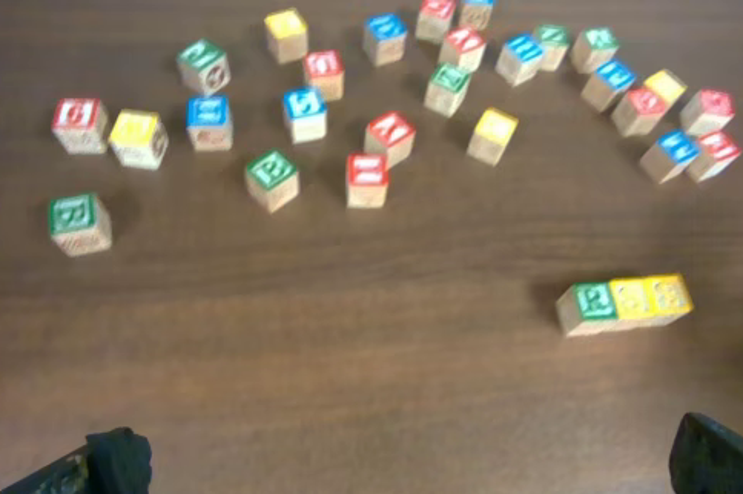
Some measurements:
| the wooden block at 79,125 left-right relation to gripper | left |
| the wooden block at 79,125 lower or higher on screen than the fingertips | higher |
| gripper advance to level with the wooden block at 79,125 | 32.8 cm |
